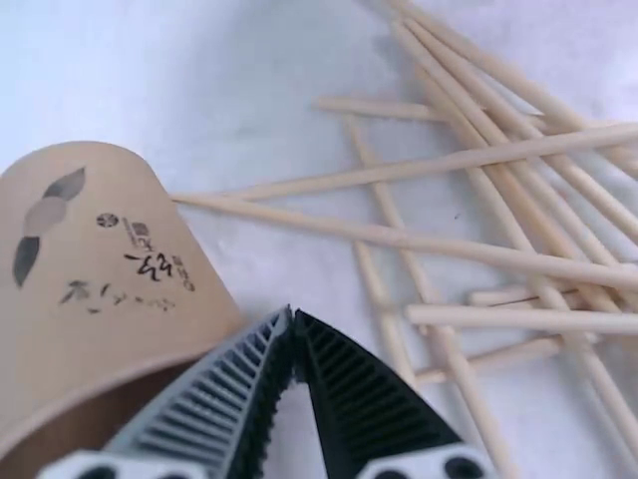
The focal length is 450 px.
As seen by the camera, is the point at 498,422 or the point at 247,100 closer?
the point at 498,422

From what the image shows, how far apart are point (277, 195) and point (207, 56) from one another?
0.078 m

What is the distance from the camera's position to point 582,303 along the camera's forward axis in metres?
0.138

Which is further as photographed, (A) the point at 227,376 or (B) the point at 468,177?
(B) the point at 468,177

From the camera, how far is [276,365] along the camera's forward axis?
11.1 cm

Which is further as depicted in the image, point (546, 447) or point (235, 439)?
point (546, 447)

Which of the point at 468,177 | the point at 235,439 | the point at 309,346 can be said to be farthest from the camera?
the point at 468,177

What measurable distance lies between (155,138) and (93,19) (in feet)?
0.290

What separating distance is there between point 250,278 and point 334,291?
0.032 metres

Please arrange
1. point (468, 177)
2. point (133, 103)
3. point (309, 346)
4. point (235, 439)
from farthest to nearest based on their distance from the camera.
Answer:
point (133, 103) → point (468, 177) → point (309, 346) → point (235, 439)

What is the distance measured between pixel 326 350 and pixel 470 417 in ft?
0.200

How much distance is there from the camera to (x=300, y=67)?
0.185 meters

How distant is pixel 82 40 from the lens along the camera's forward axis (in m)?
0.228

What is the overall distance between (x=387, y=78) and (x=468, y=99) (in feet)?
0.105

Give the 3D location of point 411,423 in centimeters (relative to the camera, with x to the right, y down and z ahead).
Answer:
(1.8, 3.5, 8.7)

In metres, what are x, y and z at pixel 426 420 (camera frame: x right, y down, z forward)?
(0.021, 0.035, 0.088)

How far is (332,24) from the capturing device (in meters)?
0.187

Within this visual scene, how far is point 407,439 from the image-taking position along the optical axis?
8.4 cm

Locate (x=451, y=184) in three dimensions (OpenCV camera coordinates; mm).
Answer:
(46, -20, 157)

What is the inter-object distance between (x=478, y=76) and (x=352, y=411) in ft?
0.417

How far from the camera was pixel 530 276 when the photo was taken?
0.470 feet

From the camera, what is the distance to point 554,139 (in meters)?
0.145

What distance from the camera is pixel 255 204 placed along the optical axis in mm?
175
